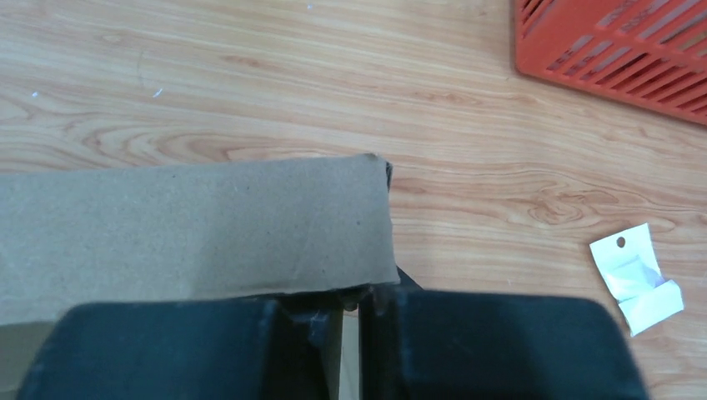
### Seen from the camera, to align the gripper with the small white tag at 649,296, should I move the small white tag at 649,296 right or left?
Left

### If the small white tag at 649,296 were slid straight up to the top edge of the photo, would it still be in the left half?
No

